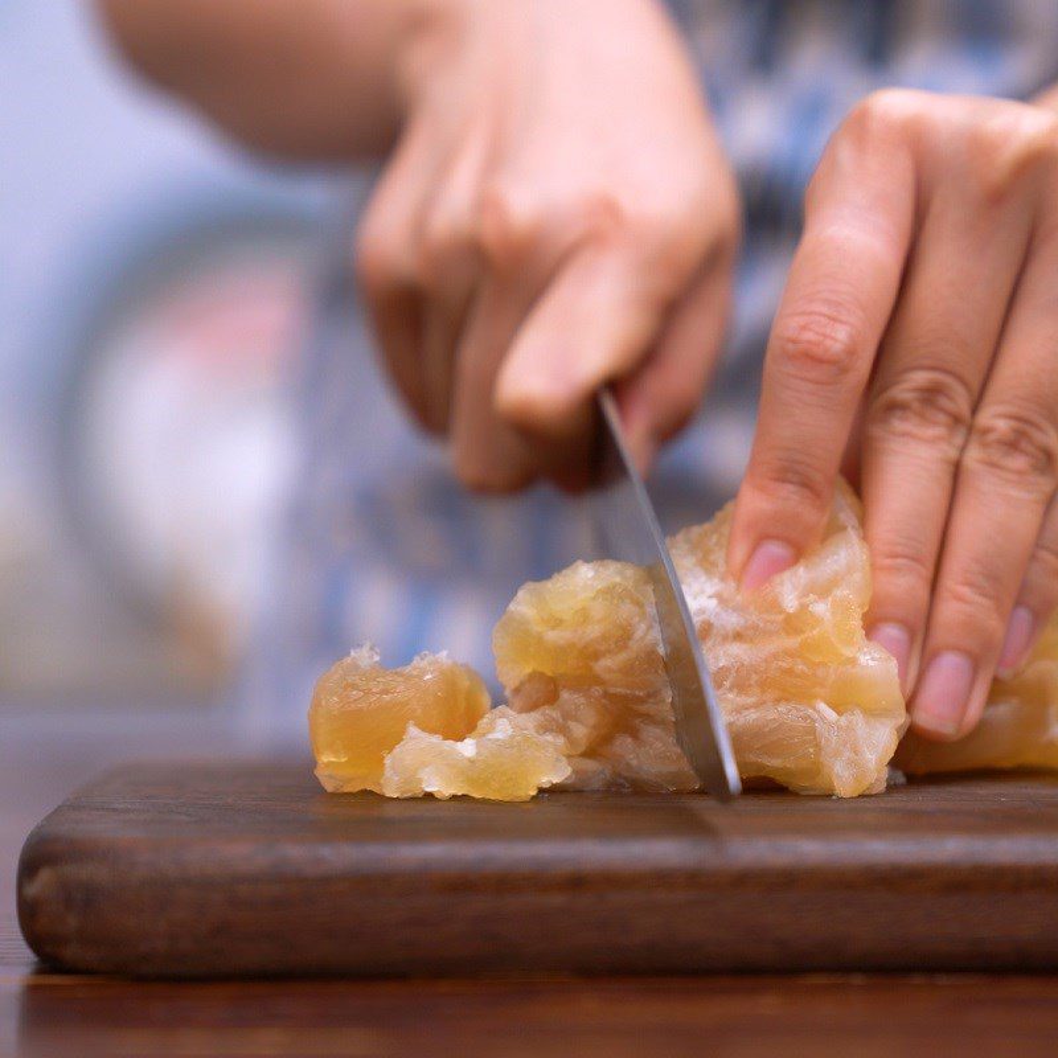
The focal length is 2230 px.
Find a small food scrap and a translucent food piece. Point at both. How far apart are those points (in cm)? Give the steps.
Small food scrap: pixel (386, 713), depth ≈ 38.7 cm
Translucent food piece: pixel (623, 684), depth ≈ 39.8 cm
Offset across the image ≈ 4.2 cm
Depth offset = 39.8 - 38.7 = 1.1 cm
Total distance = √(offset across the image² + depth offset²) = √(4.2² + 1.1²) = 4.3 cm
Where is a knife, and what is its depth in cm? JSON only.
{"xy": [672, 607], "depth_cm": 37.3}
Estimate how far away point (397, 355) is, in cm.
54.9
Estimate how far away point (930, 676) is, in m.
0.411
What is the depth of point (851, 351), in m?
0.408
